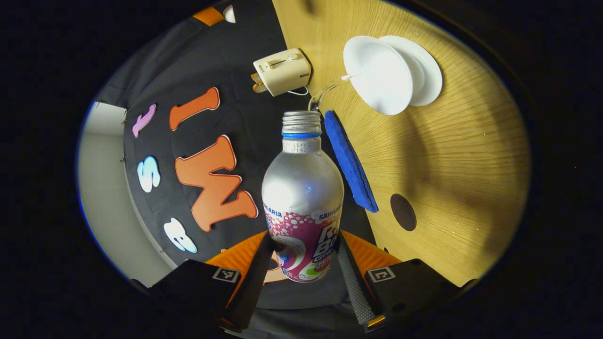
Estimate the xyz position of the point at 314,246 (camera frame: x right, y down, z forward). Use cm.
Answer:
(1.0, 6.0, 9.7)

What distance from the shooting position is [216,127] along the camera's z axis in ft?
1.705

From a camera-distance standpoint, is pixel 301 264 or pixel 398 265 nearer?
pixel 398 265

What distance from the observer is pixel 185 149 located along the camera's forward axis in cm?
51.7

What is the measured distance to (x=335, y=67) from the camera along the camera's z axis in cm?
22.8

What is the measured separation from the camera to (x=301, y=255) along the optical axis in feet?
0.327

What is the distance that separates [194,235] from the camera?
538 mm

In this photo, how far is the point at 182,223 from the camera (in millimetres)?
534

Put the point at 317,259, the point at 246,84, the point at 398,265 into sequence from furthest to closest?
the point at 246,84, the point at 317,259, the point at 398,265

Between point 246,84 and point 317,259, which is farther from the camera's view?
point 246,84

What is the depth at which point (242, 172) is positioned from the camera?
21.68 inches

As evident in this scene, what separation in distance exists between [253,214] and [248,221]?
0.139 feet

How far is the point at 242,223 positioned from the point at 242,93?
57.1 cm

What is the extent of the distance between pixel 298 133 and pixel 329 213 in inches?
2.29

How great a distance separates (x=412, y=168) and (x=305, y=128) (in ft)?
0.623

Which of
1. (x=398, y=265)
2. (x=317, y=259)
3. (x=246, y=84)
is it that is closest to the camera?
(x=398, y=265)

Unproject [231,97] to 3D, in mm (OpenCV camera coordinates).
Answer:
(-268, -329, 466)

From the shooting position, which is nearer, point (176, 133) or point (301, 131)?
point (301, 131)

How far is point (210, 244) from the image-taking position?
53.9 cm

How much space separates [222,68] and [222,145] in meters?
0.362

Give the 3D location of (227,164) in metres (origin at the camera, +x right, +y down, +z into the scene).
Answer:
(-0.287, -0.037, 0.537)

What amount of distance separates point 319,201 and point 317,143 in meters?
0.039

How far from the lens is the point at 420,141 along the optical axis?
14.1cm
